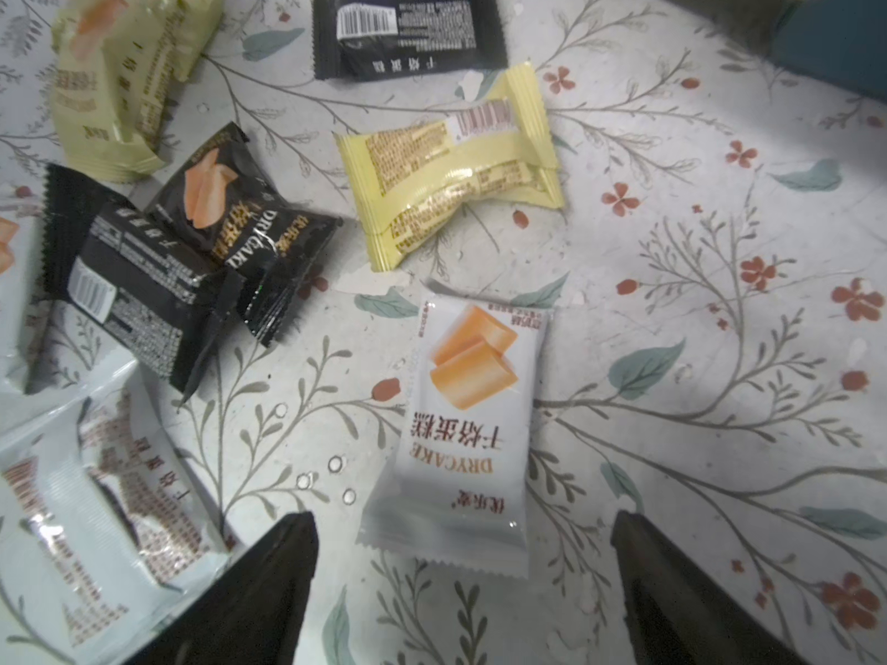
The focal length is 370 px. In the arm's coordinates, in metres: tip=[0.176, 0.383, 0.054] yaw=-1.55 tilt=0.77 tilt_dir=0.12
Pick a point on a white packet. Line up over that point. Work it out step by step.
White packet: at (443, 511)
Spot straight below the gripper: (472, 520)
Offset right in the picture ~ -0.010 m
Offset up in the picture ~ 0.002 m
Picture right, in the arm's axes = (cos(yaw), sin(yaw)) = (cos(-1.55), sin(-1.55)) = (0.021, -1.000)
Picture up, in the arm's axes = (-sin(yaw), cos(yaw)) = (1.000, 0.021)
Move = offset right * picture right + offset up * picture up = -0.010 * (0.021, -1.000) + 0.002 * (1.000, 0.021) = (0.002, 0.010) m
New position = tip + move = (0.176, 0.383) + (0.002, 0.010) = (0.178, 0.393) m
Length of the move = sqrt(0.002**2 + 0.010**2) = 0.010 m
Lined up already (within 0.02 m)? 0.010 < 0.02, so yes
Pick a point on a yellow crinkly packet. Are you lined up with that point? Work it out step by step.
Yellow crinkly packet: at (484, 153)
Spot straight below the gripper: (472, 520)
Offset right in the picture ~ 0.005 m
Offset up in the picture ~ 0.112 m
Picture right, in the arm's axes = (cos(yaw), sin(yaw)) = (cos(-1.55), sin(-1.55)) = (0.021, -1.000)
Picture up, in the arm's axes = (-sin(yaw), cos(yaw)) = (1.000, 0.021)
Move = offset right * picture right + offset up * picture up = 0.005 * (0.021, -1.000) + 0.112 * (1.000, 0.021) = (0.112, -0.003) m
New position = tip + move = (0.176, 0.383) + (0.112, -0.003) = (0.288, 0.380) m
Length of the move = sqrt(0.112**2 + (-0.003)**2) = 0.112 m
Lined up (within 0.02 m)? 0.112 >= 0.02, so no
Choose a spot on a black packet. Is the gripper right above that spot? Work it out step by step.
Black packet: at (380, 40)
Spot straight below the gripper: (472, 520)
Offset right in the picture ~ -0.039 m
Offset up in the picture ~ 0.181 m
Picture right, in the arm's axes = (cos(yaw), sin(yaw)) = (cos(-1.55), sin(-1.55)) = (0.021, -1.000)
Picture up, in the arm's axes = (-sin(yaw), cos(yaw)) = (1.000, 0.021)
Move = offset right * picture right + offset up * picture up = -0.039 * (0.021, -1.000) + 0.181 * (1.000, 0.021) = (0.180, 0.043) m
New position = tip + move = (0.176, 0.383) + (0.180, 0.043) = (0.356, 0.426) m
Length of the move = sqrt(0.180**2 + 0.043**2) = 0.185 m
Lined up (within 0.02 m)? 0.185 >= 0.02, so no
